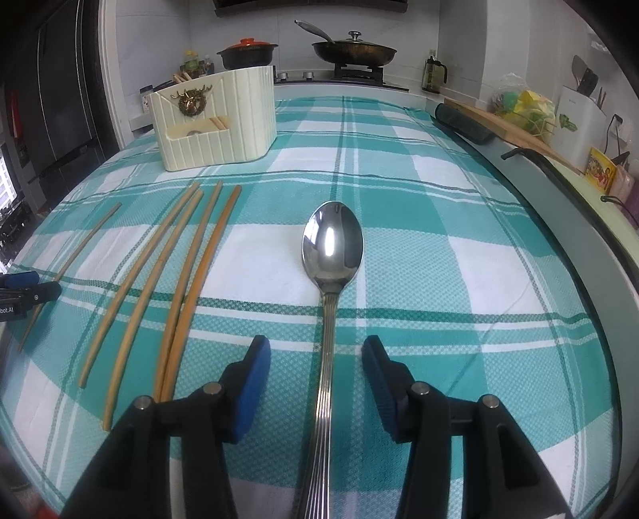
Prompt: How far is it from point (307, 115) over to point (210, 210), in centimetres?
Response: It's about 37.3cm.

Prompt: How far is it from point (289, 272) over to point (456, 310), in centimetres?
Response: It's about 10.8cm.

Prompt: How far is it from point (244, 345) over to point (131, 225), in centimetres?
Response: It's about 19.1cm.

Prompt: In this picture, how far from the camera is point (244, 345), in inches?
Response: It's 4.8in away.

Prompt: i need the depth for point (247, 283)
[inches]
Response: Estimated at 5.9in.

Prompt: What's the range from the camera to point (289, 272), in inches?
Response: It's about 6.1in away.

